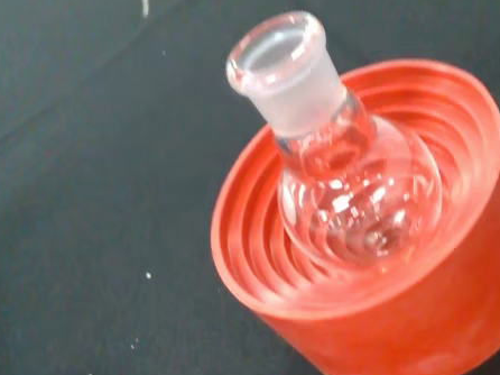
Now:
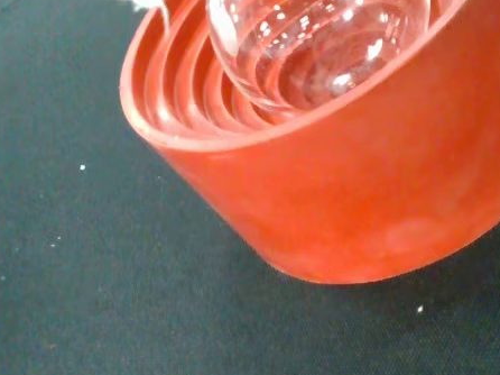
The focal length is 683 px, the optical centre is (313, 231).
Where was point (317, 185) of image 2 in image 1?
[371, 339]
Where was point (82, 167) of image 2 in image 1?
[148, 276]
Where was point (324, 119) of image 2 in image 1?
[380, 304]
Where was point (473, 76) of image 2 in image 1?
[480, 264]
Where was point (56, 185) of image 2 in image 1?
[126, 291]
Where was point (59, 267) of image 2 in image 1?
[142, 367]
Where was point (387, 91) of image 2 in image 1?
[422, 284]
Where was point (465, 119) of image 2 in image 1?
[475, 290]
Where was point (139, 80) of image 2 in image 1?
[223, 243]
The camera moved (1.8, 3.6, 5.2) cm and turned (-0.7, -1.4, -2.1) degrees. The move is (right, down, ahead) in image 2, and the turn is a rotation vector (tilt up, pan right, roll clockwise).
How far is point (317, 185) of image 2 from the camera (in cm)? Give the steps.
Same point in image 1: (371, 339)
Lens distortion: small
With the camera's turn undone = (371, 339) rotated by (0.7, 1.4, 2.1) degrees = (384, 333)
Disparity in y = 333 - 185 = 148 px
Pixels from centre = 333 - 231 = 102 px
Depth = (focal length × move down - pixels from centre × move ahead) / disparity = (683 × 3.6 - 102 × 5.2) / 148 = (2458.8 - 530.4) / 148 = 1928.4 / 148 = 13.0 cm
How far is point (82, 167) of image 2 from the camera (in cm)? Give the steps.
Same point in image 1: (148, 276)
Lens distortion: small
With the camera's turn undone = (148, 276) rotated by (0.7, 1.4, 2.1) degrees = (164, 262)
Disparity in y = 262 - 167 = 95 px
Pixels from centre = 262 - 231 = 31 px
Depth = (focal length × move down - pixels from centre × move ahead) / disparity = (683 × 3.6 - 31 × 5.2) / 95 = (2458.8 - 161.2) / 95 = 2297.6 / 95 = 24.2 cm
